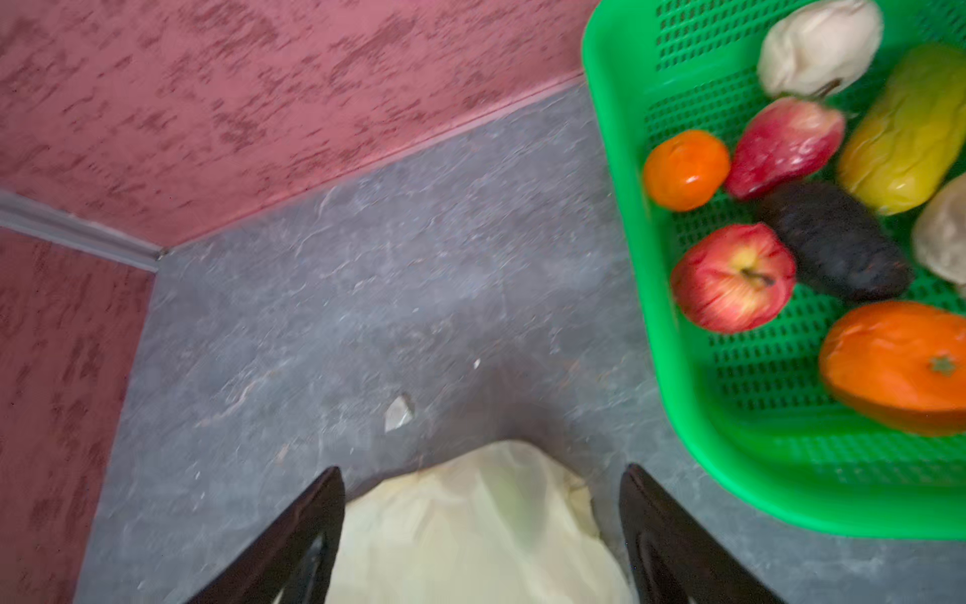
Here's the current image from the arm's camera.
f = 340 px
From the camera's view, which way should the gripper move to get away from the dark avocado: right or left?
left
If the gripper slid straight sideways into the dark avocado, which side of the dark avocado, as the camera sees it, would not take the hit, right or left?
right
